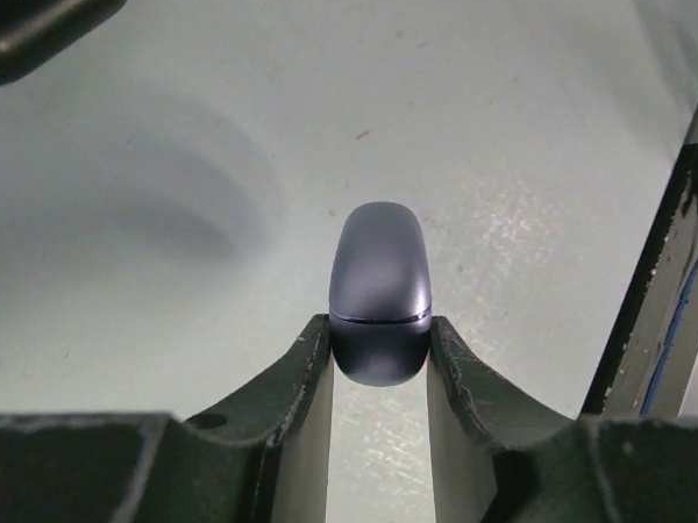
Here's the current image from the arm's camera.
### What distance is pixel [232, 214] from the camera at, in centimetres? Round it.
Somewhere near 18cm.

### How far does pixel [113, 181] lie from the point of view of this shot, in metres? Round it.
That's 0.16m.

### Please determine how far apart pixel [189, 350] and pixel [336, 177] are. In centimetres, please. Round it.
Estimated: 9cm.

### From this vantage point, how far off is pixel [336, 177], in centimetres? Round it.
It's 20cm away.

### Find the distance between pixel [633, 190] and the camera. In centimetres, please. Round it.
It's roughly 35cm from the lens.

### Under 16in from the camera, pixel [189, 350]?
yep

